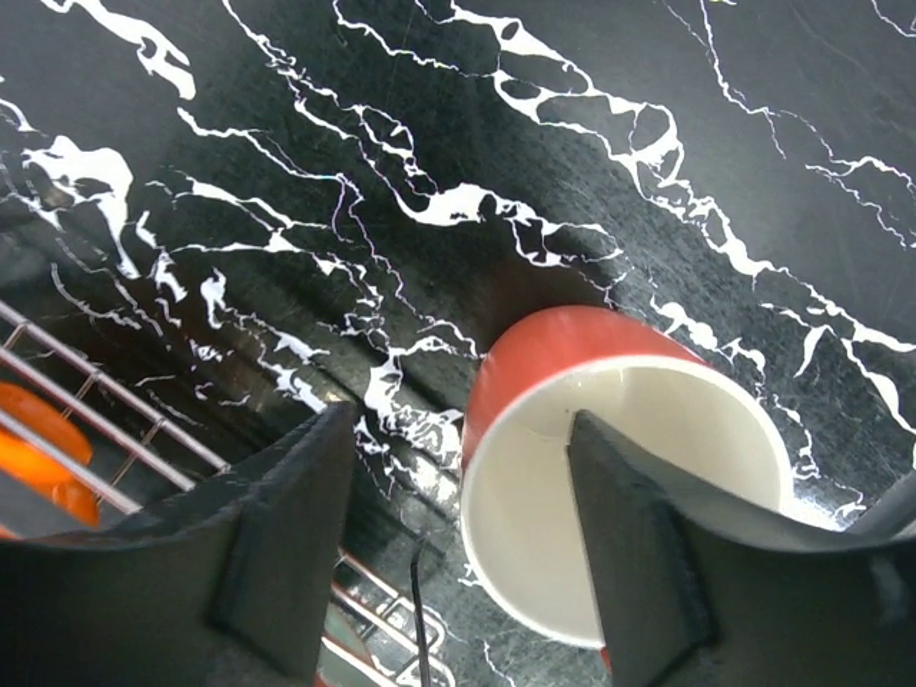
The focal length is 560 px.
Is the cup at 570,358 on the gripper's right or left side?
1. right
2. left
1
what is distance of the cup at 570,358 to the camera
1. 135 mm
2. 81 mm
1
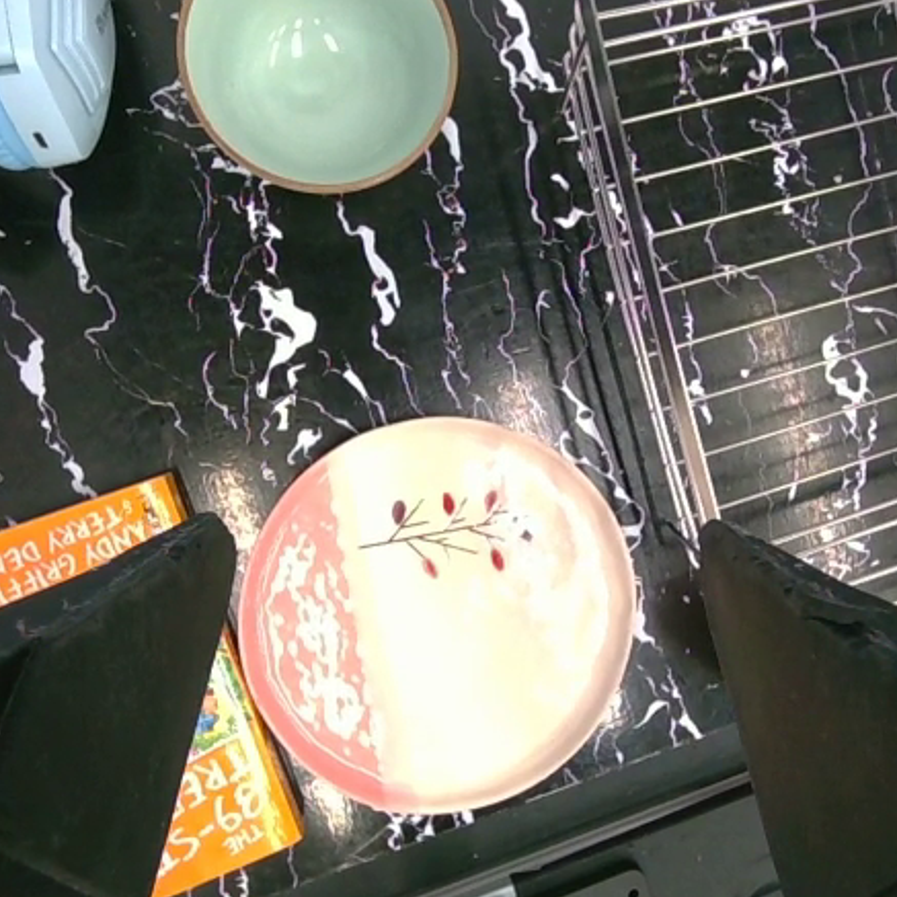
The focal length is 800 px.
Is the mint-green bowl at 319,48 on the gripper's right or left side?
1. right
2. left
2
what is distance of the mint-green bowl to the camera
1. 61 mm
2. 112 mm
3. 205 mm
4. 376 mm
4
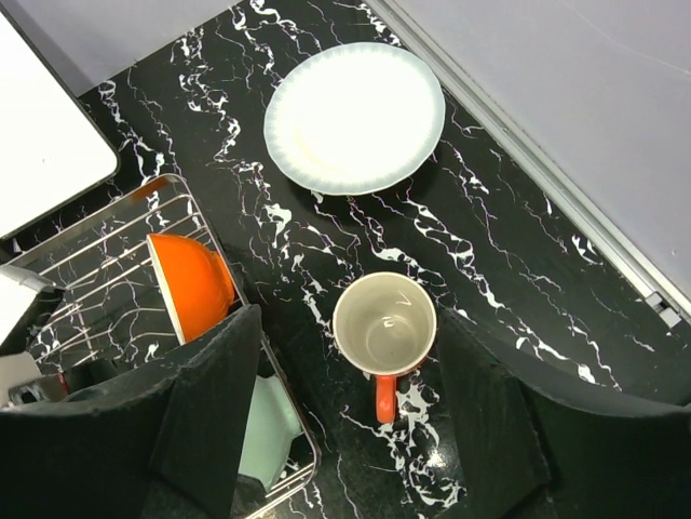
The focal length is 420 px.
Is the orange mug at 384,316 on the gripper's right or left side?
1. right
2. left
1
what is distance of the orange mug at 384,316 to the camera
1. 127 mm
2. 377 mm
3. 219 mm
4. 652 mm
2
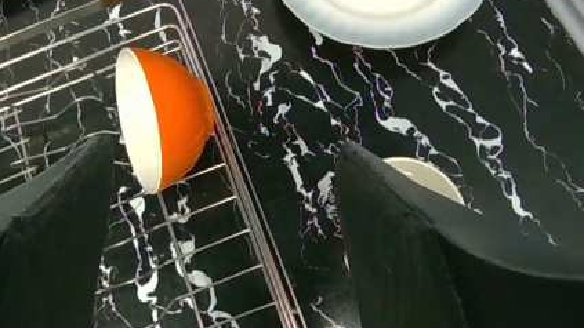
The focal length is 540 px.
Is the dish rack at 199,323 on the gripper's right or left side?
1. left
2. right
1
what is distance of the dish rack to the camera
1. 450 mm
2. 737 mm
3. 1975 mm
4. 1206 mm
1
